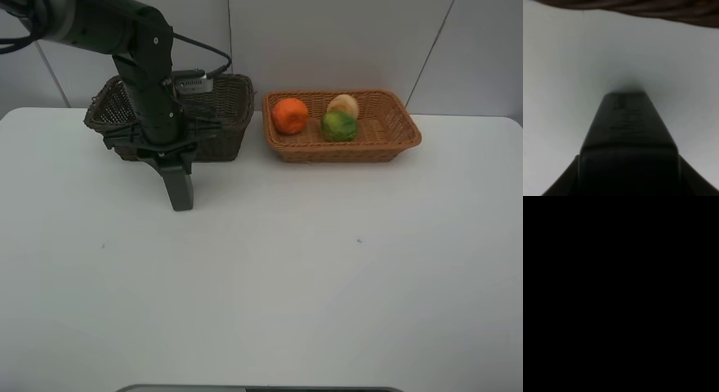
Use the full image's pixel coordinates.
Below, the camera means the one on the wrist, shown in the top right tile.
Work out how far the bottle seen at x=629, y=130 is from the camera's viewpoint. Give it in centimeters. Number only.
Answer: 9.0
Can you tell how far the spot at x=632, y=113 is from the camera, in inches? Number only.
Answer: 4.4
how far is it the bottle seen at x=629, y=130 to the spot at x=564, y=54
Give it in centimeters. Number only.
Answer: 9.3
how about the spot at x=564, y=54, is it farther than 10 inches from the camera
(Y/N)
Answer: N.
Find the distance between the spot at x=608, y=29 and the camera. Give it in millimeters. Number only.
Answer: 161
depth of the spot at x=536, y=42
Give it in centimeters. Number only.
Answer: 16.2
